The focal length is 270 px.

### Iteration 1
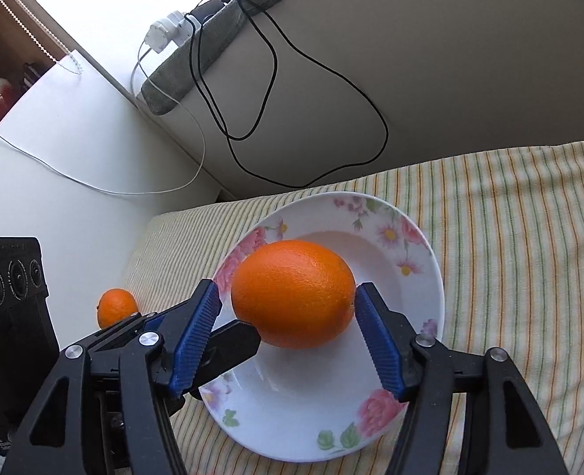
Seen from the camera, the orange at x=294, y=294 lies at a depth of twelve centimetres.
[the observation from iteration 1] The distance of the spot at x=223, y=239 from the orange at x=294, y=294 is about twenty centimetres.
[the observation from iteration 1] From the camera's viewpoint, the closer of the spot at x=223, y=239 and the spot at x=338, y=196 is the spot at x=338, y=196.

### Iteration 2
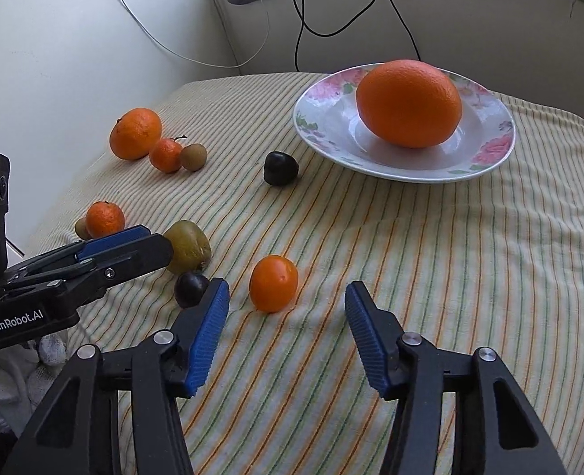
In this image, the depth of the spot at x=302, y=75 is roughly thirty-two centimetres.

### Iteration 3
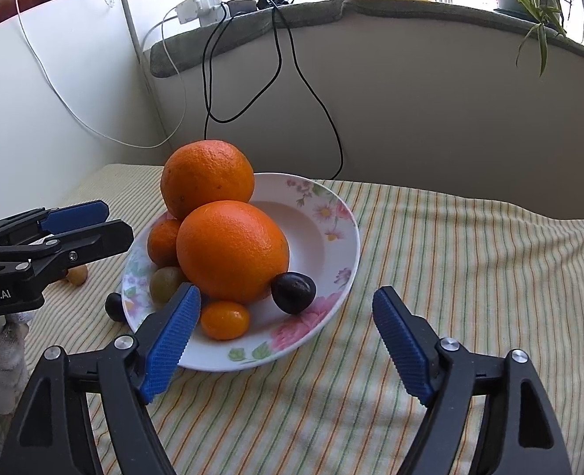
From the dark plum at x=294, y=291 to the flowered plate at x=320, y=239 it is six centimetres.
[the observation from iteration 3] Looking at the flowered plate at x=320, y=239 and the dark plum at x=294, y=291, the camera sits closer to the dark plum.
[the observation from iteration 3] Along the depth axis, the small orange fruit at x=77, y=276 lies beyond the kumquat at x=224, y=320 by seven centimetres.

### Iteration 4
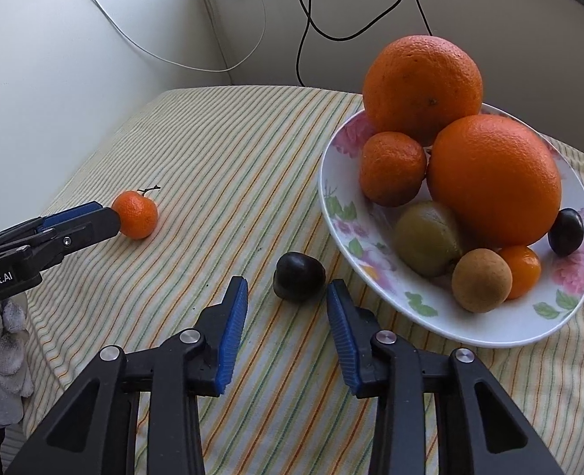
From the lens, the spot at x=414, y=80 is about ten centimetres away.
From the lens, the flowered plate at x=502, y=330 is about eight centimetres away.
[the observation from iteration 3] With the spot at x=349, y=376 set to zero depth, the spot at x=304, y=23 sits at sixteen centimetres.
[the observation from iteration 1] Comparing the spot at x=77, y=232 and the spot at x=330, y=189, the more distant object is the spot at x=77, y=232.
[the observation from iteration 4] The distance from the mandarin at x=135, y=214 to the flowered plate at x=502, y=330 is twenty-two centimetres.
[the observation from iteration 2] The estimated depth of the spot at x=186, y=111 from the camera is thirty-four centimetres.
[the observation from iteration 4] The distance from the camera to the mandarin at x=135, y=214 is seventeen centimetres.
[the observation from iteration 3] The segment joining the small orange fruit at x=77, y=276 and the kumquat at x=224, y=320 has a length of twenty centimetres.
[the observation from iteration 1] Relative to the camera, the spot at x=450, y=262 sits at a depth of fifteen centimetres.
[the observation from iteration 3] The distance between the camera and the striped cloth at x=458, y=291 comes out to sixteen centimetres.
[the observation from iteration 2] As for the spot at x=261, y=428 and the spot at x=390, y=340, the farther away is the spot at x=261, y=428.
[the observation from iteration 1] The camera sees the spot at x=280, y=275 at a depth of twelve centimetres.
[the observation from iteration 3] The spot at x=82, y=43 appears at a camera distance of thirty centimetres.
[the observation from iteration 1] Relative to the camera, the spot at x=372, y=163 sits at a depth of forty-five centimetres.
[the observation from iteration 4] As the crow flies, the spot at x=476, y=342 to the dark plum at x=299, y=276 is eight centimetres.
